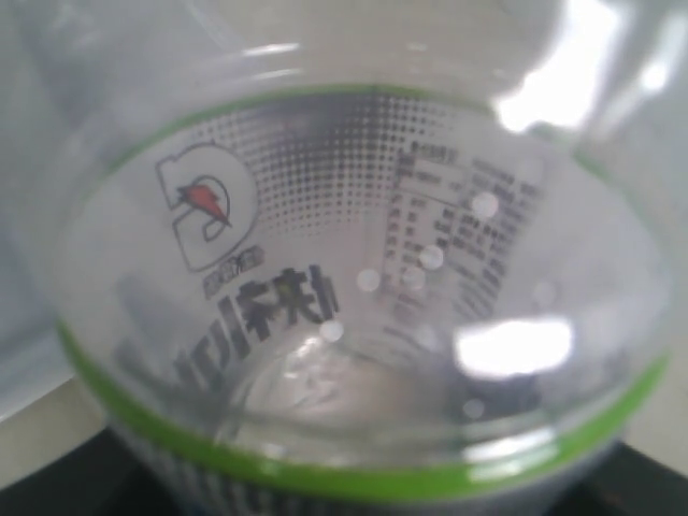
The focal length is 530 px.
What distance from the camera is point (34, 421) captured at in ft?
0.52

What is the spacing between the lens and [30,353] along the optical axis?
6.62 inches

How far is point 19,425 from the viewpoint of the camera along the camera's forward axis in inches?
6.21

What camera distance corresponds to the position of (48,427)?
160 millimetres

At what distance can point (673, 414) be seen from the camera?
0.27m
